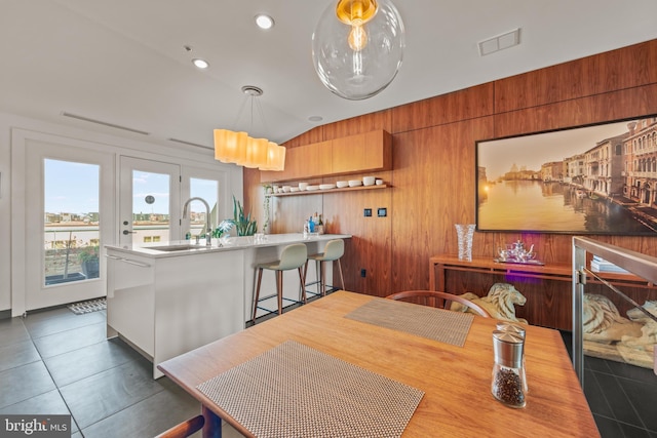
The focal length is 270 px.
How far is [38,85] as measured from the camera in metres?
2.64

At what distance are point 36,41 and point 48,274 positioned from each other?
8.74 ft

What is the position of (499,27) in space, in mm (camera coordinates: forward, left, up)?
(2020, -1296, 1455)

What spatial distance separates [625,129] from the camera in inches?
92.5

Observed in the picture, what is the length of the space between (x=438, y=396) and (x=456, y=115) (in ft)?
10.7

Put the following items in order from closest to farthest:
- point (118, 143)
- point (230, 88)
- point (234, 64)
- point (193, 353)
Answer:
1. point (193, 353)
2. point (234, 64)
3. point (230, 88)
4. point (118, 143)

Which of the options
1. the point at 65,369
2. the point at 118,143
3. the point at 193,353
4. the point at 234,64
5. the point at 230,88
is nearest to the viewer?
the point at 193,353

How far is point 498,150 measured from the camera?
291 cm

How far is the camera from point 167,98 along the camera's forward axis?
3.14m

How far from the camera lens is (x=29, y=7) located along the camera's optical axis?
6.32 ft

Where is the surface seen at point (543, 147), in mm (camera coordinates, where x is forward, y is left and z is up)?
(2697, -2177, 728)

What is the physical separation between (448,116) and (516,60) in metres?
0.87

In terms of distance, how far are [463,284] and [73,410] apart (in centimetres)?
349

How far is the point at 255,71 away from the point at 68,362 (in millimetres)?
2991

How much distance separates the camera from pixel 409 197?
138 inches

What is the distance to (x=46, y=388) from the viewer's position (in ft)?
5.83

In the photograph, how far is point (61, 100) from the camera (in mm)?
2869

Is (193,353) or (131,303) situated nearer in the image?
(193,353)

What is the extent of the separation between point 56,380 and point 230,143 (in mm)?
2203

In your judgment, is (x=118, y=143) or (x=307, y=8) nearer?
(x=307, y=8)

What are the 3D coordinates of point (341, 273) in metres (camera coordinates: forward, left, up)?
(3.77, -0.18, -0.77)

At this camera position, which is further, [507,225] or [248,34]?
[507,225]

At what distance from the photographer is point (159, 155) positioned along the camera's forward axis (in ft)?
14.1
